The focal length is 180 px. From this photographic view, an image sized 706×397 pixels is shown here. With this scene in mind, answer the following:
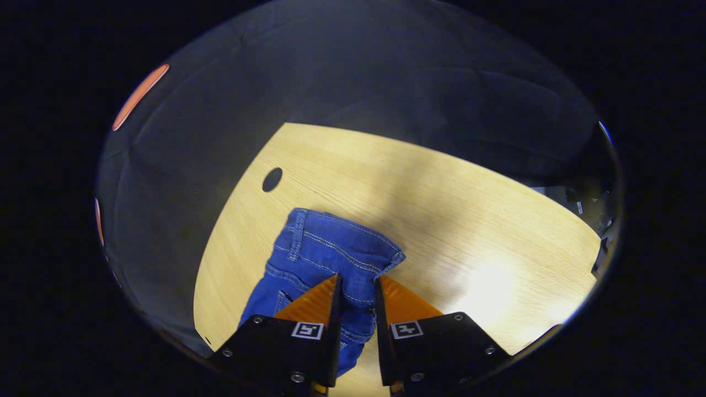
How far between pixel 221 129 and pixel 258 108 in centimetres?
10.0

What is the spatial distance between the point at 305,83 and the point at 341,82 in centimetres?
12.8

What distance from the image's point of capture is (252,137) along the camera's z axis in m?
0.333

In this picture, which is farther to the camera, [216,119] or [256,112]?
[256,112]

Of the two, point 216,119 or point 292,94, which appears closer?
point 216,119

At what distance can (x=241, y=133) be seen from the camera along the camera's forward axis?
0.992 ft

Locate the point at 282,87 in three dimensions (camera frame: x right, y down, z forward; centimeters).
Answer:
(-16.5, -30.3, 30.3)

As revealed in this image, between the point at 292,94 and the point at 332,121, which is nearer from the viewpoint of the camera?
the point at 292,94

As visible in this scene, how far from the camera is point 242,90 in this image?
0.769ft

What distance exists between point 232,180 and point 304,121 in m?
0.259

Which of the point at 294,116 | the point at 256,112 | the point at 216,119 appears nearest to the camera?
the point at 216,119

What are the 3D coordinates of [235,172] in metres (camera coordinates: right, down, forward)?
(-0.281, -0.081, 0.346)

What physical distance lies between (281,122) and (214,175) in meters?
0.217

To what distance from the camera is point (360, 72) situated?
393 millimetres

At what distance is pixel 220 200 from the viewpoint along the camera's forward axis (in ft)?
1.131

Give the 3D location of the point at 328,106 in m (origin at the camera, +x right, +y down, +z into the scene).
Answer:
(-0.075, -0.324, 0.448)

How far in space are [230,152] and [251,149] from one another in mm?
56

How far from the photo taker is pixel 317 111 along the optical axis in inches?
17.09

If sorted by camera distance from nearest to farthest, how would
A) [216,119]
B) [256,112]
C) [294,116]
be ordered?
[216,119], [256,112], [294,116]

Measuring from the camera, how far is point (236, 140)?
0.991 ft

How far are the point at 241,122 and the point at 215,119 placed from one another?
0.065 m

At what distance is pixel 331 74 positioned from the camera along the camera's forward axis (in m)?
0.371

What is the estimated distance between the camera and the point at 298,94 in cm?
34.8
